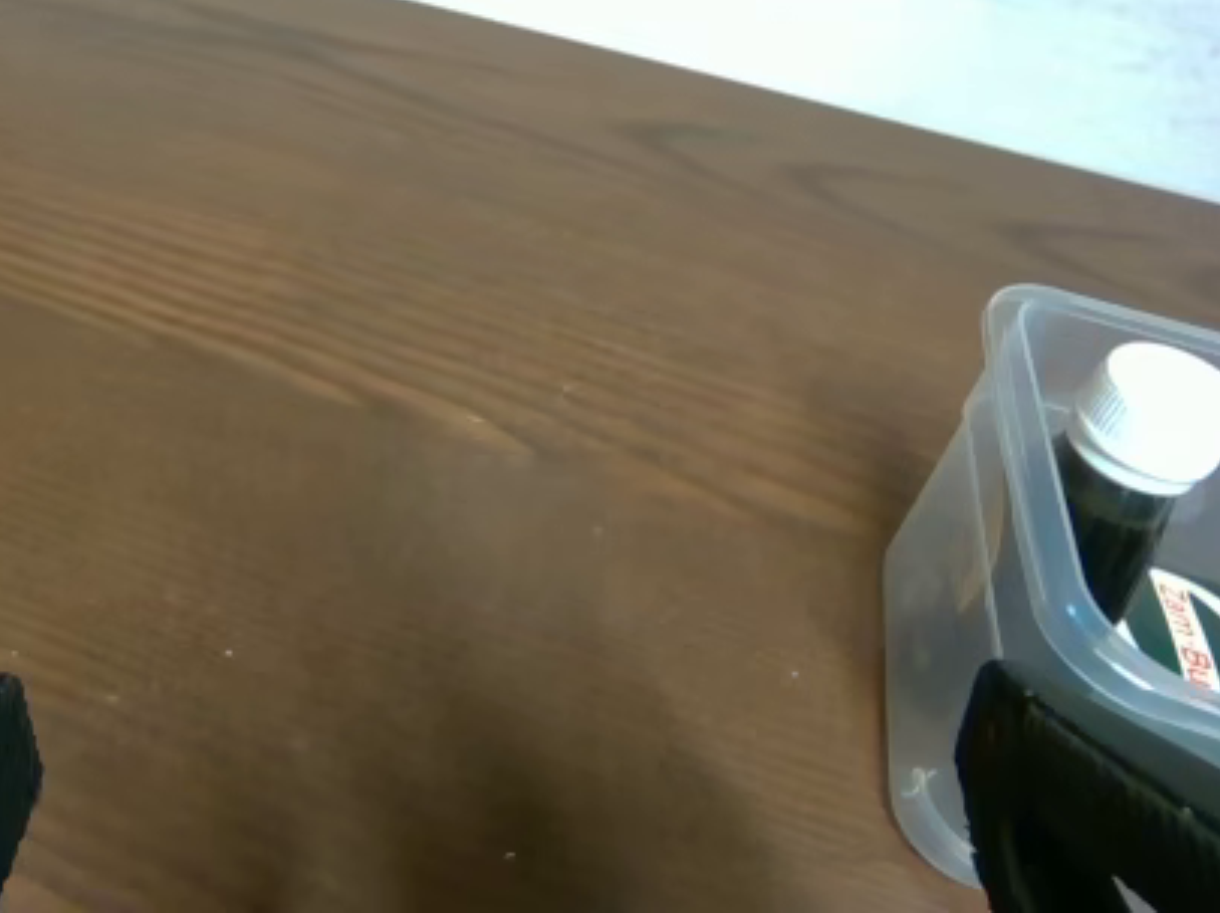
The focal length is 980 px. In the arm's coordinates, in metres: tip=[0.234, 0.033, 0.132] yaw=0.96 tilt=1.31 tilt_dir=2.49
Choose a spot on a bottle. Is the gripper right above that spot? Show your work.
Bottle: pixel (1161, 417)
Where the gripper would land: below the image
Error right in the image ≈ 0.154 m
Error up in the image ≈ 0.101 m
Image right, in the arm's axes = (cos(yaw), sin(yaw)) = (cos(0.96), sin(0.96)) = (0.574, 0.819)
Image up, in the arm's axes = (-sin(yaw), cos(yaw)) = (-0.819, 0.574)
Move = error right × image right + error up × image up = 0.154 × (0.574, 0.819) + 0.101 × (-0.819, 0.574) = (0.006, 0.184) m
Goal = tip + move = (0.234, 0.033) + (0.006, 0.184) = (0.240, 0.217) m
Length of the move = √(0.006² + 0.184²) = 0.184 m
Lined up (within 0.02 m)? 0.184 ≥ 0.02, so no
